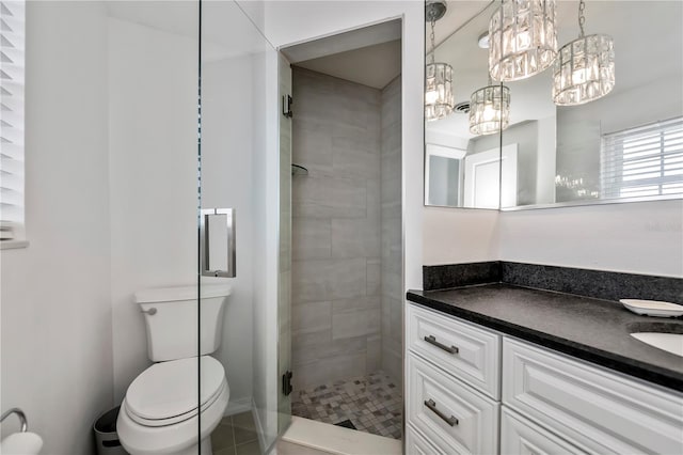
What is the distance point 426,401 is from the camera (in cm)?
101

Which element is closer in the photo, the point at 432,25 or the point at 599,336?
the point at 599,336

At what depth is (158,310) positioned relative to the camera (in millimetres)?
1451

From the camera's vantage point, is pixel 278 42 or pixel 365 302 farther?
pixel 365 302

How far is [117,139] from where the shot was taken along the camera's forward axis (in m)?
1.52

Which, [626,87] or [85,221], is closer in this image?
[626,87]

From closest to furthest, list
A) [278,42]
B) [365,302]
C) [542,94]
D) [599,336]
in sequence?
[599,336]
[542,94]
[278,42]
[365,302]

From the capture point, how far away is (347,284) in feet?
6.59

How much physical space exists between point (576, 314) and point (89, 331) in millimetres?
2113

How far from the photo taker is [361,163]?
6.73 feet

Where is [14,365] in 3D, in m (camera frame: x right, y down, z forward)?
(-1.14, 0.48, 0.90)

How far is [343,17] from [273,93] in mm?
533

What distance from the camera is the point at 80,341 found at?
1.24 meters

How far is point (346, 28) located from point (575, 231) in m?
1.46

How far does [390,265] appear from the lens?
1.98 metres

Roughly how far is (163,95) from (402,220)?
1.63 meters

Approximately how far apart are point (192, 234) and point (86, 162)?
0.61 meters

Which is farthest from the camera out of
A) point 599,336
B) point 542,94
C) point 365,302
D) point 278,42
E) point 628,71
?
point 365,302

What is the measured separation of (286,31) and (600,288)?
76.8 inches

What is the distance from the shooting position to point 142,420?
102 cm

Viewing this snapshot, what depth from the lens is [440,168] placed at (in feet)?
4.11

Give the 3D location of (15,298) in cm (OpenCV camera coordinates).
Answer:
(-116, 25, 91)

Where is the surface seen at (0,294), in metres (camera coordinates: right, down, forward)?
(-1.13, 0.22, 0.85)
